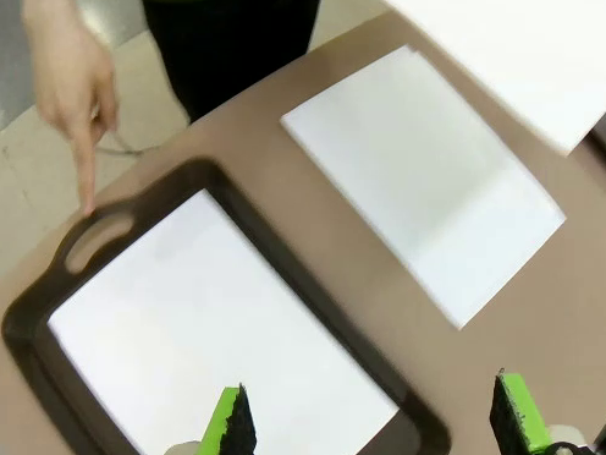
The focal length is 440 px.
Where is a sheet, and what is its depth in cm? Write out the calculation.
Position in the image: (396, 138)
Edge pixels: (347, 78), (513, 274)
Span in the image = sqrt((513 - 347)**2 + (274 - 78)**2) = 257 px
True span ~ 30.8 cm
Depth = focal length * true span / span in the image = 440 * 30.8 / 257 = 52.7 cm
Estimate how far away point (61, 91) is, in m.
0.284
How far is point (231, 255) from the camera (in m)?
0.423
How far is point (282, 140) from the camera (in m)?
0.470
